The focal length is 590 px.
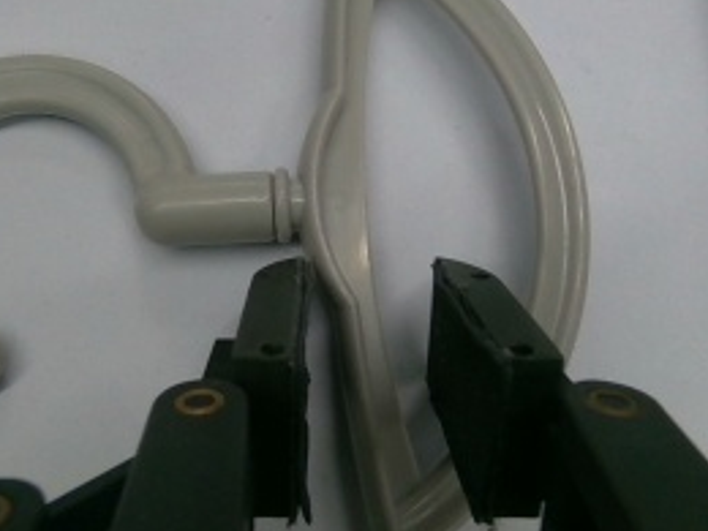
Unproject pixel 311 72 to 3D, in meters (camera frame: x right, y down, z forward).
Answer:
(-0.009, -0.040, 0.122)

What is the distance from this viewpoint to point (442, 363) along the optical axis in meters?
0.089

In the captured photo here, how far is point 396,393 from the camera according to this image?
0.348 ft

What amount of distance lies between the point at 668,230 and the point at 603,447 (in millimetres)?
79

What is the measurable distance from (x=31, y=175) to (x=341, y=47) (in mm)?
66

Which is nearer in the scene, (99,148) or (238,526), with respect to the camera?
(238,526)

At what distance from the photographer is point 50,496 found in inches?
3.88

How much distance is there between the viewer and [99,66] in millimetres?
115

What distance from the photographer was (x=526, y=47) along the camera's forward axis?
120mm

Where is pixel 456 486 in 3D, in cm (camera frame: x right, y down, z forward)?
(1.8, 3.9, 10.5)

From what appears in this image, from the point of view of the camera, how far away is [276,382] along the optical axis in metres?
0.070

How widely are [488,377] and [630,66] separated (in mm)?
92

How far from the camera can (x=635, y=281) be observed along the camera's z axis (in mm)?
122

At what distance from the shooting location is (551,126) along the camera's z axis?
0.391 ft

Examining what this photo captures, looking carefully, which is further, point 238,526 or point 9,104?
point 9,104

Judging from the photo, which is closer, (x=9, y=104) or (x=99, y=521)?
(x=99, y=521)

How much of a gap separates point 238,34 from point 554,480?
101 millimetres

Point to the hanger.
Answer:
[344, 221]
